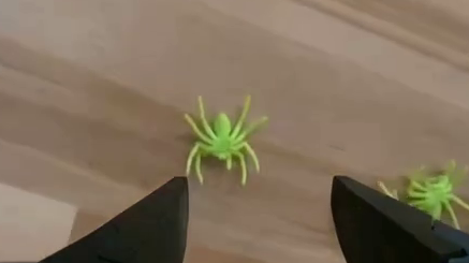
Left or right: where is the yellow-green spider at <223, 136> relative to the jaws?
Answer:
Pretty sure it's left.
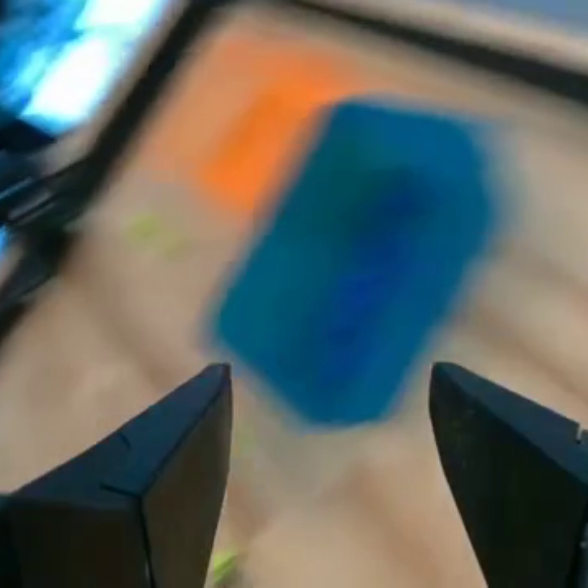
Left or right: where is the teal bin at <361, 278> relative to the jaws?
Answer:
Pretty sure it's right.
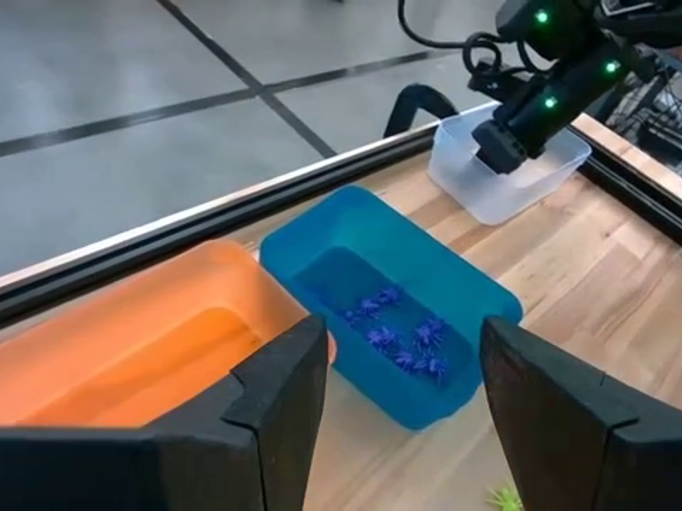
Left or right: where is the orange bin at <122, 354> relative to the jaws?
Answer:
Pretty sure it's left.
